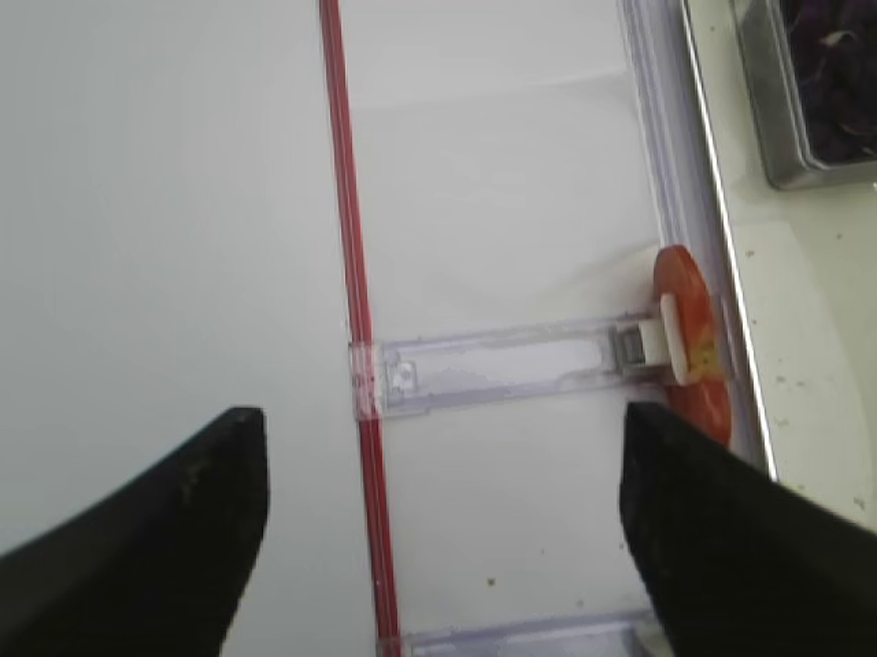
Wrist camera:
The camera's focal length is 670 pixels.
forward gap from the fingertips along the gripper's axis to the dark purple cabbage at pixel (x=832, y=33) (millimeters) = 255
pre-approach fingertip alignment for the dark purple cabbage at pixel (x=832, y=33) (millimeters) = right 196, then up 69
